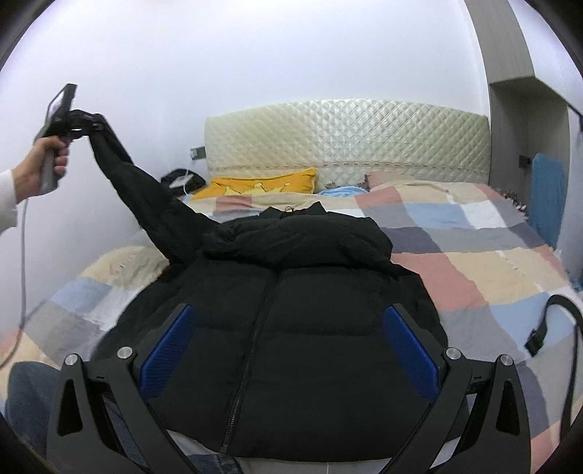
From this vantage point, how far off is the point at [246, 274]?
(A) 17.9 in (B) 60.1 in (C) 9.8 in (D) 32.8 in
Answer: A
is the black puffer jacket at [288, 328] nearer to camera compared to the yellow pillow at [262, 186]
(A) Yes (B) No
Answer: A
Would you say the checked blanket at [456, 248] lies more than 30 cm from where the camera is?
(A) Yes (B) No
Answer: A
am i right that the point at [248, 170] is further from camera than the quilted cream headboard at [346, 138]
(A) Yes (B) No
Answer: A
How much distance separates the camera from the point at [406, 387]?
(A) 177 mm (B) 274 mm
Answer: A
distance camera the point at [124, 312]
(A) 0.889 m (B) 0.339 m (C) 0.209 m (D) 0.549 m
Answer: B
